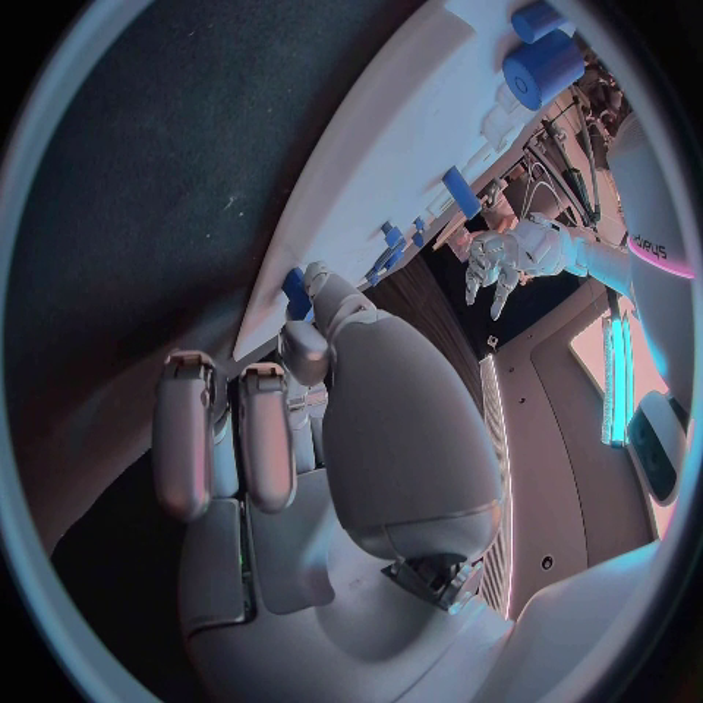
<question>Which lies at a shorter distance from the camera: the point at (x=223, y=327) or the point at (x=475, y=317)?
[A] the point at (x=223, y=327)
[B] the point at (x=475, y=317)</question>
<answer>[A] the point at (x=223, y=327)</answer>
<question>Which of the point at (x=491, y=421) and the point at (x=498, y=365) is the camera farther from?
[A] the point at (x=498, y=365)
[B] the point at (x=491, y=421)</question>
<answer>[A] the point at (x=498, y=365)</answer>
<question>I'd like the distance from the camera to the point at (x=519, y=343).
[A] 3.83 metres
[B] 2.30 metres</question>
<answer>[B] 2.30 metres</answer>
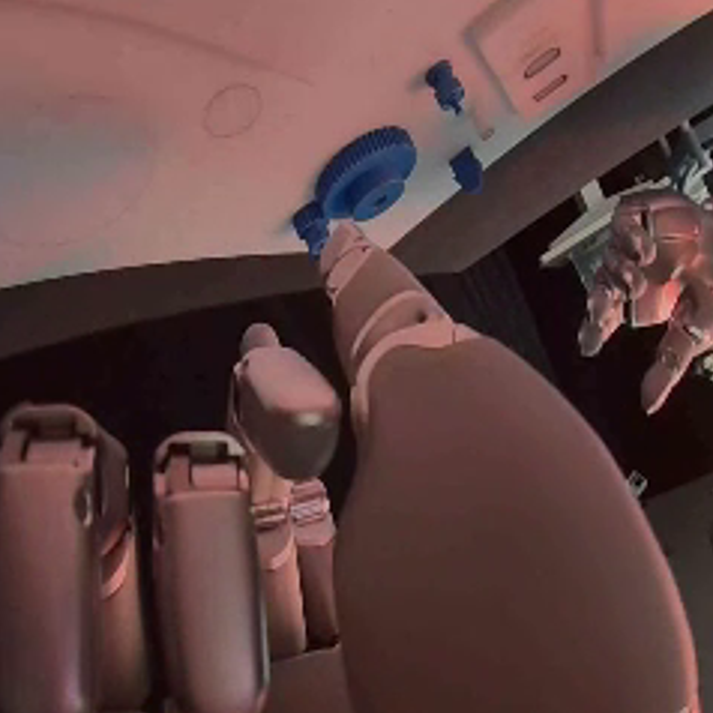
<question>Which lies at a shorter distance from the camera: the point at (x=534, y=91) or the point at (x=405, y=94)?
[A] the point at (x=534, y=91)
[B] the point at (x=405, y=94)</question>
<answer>[B] the point at (x=405, y=94)</answer>
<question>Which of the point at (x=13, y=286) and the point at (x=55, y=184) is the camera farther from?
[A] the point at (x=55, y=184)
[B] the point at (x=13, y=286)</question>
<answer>[B] the point at (x=13, y=286)</answer>
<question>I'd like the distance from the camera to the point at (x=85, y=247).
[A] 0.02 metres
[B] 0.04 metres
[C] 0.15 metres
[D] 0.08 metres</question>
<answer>[C] 0.15 metres</answer>
